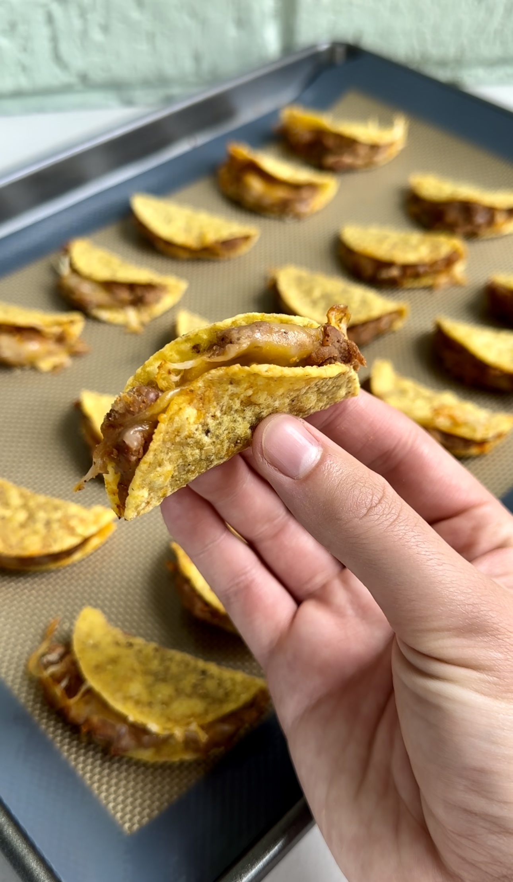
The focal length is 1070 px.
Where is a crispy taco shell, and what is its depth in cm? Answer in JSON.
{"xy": [218, 400], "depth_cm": 23.9}
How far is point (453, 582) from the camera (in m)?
0.23
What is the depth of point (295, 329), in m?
0.25
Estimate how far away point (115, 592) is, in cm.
33.3
